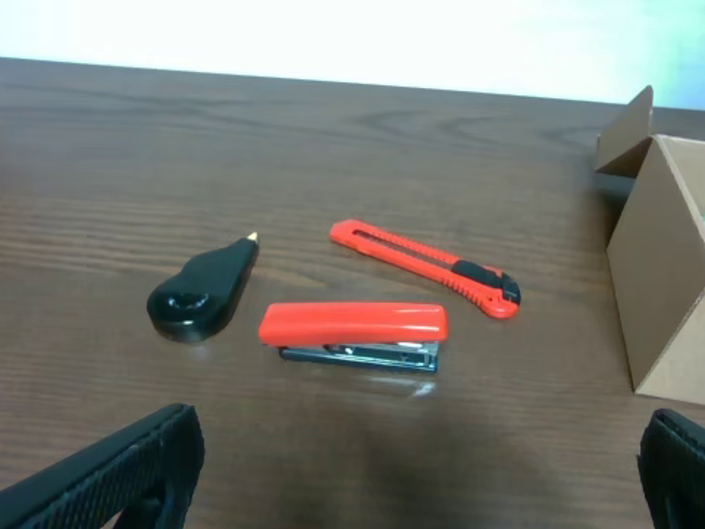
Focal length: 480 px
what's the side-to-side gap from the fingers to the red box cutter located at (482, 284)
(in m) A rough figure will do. Should be 0.04 m to the right.
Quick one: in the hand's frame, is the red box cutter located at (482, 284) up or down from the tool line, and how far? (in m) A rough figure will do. Move the gripper 0.08 m down.
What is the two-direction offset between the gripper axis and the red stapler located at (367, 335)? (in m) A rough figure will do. Move the gripper 0.03 m to the left and 0.07 m down.
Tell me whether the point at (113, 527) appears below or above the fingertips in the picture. In the picture, the point at (113, 527) is below the fingertips.
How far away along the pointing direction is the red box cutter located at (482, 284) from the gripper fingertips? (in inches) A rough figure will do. Approximately 8 in.
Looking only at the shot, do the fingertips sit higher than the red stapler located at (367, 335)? No.
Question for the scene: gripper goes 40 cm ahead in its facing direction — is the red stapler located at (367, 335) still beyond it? no
